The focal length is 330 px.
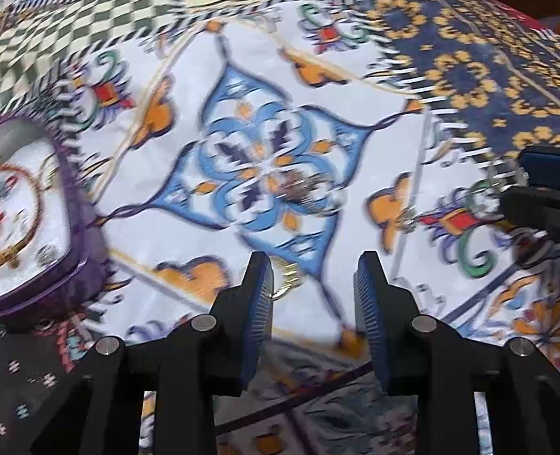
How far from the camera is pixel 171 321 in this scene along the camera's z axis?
0.414 ft

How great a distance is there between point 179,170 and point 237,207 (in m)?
0.035

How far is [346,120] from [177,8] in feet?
0.442

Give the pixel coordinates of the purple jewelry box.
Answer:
(13, 220)

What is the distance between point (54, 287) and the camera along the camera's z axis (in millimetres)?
104

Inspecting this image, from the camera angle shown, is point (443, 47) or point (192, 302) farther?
point (443, 47)

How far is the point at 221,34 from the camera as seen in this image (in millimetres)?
159

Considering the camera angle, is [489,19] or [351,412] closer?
[351,412]

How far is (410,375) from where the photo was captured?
67 millimetres

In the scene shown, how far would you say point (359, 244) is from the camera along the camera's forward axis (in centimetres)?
14.3

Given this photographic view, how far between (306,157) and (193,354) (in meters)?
0.114

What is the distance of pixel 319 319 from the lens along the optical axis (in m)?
0.130

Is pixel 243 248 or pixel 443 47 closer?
pixel 243 248

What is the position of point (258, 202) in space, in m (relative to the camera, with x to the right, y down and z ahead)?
(-0.010, -0.011, 0.151)

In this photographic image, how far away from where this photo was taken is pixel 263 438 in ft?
0.348

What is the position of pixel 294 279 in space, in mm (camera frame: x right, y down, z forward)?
(6, 22, 137)

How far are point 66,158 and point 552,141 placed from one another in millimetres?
235

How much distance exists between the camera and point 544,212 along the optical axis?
0.092m
